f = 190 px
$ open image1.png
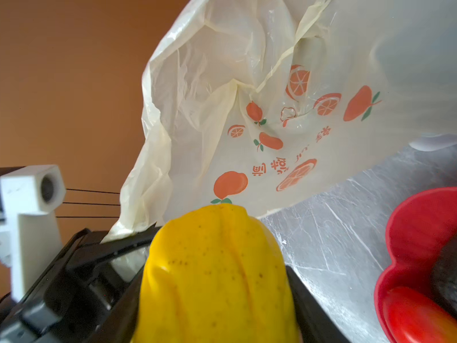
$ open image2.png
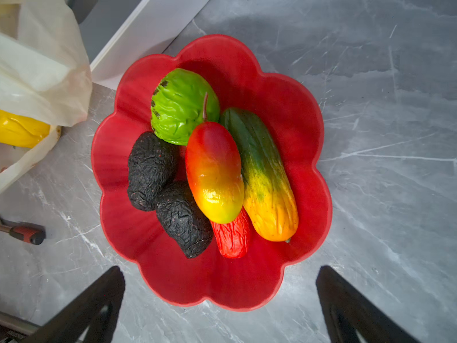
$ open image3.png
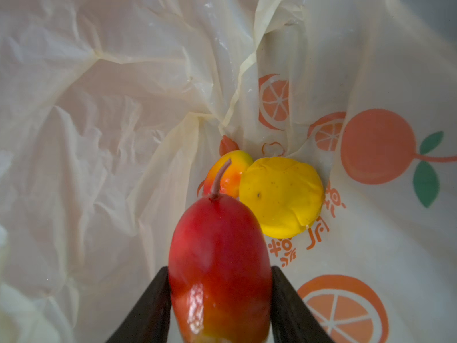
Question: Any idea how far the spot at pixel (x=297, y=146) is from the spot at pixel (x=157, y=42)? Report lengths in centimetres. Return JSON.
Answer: {"answer_cm": 16.7}

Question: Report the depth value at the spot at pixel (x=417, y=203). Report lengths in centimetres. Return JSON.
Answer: {"answer_cm": 10.1}

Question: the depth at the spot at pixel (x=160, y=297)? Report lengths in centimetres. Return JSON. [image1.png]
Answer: {"answer_cm": 6.3}

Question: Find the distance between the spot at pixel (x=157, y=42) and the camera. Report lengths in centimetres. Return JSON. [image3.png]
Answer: {"answer_cm": 16.7}

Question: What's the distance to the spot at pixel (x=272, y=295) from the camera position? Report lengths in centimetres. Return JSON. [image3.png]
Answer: {"answer_cm": 8.5}

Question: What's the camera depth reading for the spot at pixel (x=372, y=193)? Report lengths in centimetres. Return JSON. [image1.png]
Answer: {"answer_cm": 26.0}

